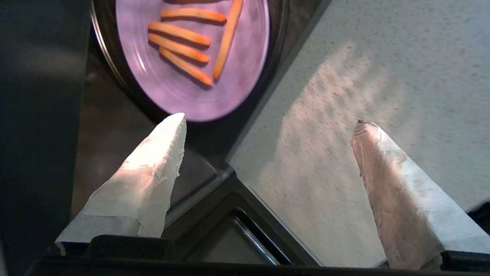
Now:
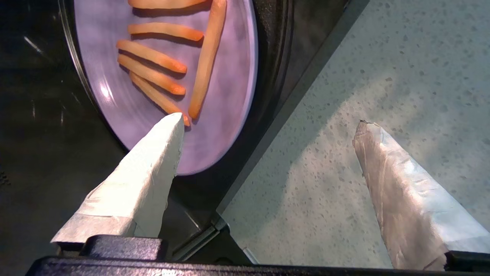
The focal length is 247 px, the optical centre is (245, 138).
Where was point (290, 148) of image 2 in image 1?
[283, 103]
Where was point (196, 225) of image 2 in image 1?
[212, 168]
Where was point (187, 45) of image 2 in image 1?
[212, 24]
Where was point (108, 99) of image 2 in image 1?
[140, 70]
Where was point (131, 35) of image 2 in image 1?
[161, 18]
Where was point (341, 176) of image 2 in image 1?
[320, 120]
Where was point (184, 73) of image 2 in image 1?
[208, 46]
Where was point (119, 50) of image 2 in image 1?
[149, 30]
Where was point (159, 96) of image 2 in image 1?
[185, 64]
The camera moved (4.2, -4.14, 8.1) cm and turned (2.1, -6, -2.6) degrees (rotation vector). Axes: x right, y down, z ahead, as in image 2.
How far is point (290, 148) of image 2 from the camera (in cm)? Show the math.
Same point in image 1: (283, 103)
Lens distortion: small
Corrected for the turn = (283, 103) rotated by (-2.1, 6, 2.6) degrees = (311, 114)
Parallax in y = 114 - 148 = -34 px
Pixels from centre = 114 - 138 = -24 px
Depth = (focal length * move down - pixels from centre * move ahead) / parallax = (247 * (-4.14) - (-24) * 8.1) / (-34) = (-1022.58 - (-194.4)) / (-34) = -828.18 / (-34) = 24.4 cm
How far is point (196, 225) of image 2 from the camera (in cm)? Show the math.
Same point in image 1: (212, 168)
Lens distortion: small
Corrected for the turn = (212, 168) rotated by (-2.1, 6, 2.6) degrees = (236, 176)
Parallax in y = 176 - 225 = -49 px
Pixels from centre = 176 - 138 = 38 px
Depth = (focal length * move down - pixels from centre * move ahead) / parallax = (247 * (-4.14) - 38 * 8.1) / (-49) = (-1022.58 - 307.8) / (-49) = -1330.38 / (-49) = 27.2 cm
